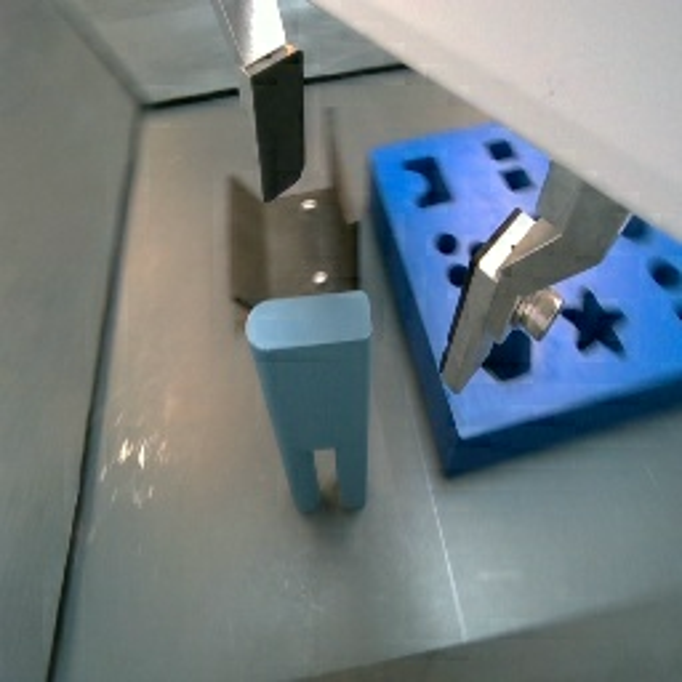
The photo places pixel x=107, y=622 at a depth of 26.6 cm.
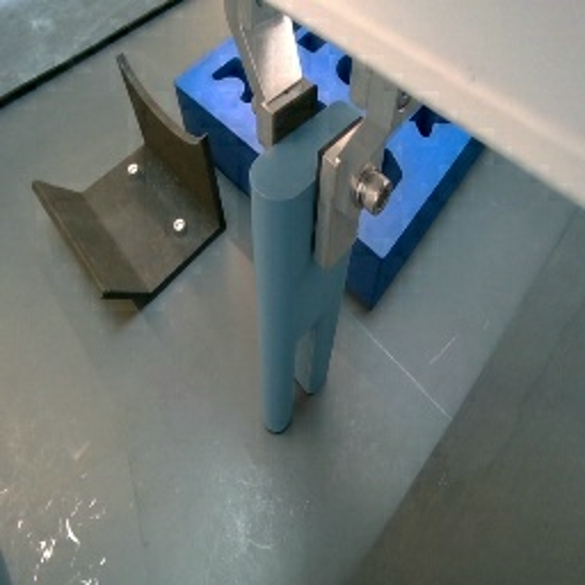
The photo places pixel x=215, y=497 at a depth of 22.3 cm.
